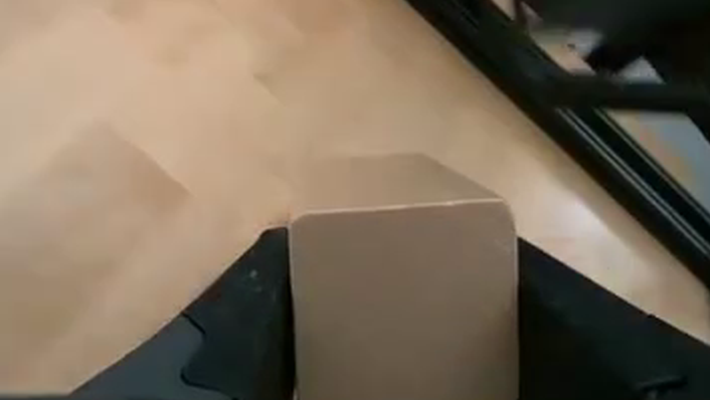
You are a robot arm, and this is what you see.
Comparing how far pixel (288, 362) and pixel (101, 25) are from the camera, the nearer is pixel (288, 362).
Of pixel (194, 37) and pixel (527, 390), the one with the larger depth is pixel (194, 37).
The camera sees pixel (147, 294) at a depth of 24.2 cm.
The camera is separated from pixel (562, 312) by 7.7 cm.
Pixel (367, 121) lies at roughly 38.0 cm from the camera.
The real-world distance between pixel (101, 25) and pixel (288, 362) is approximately 25.2 cm.
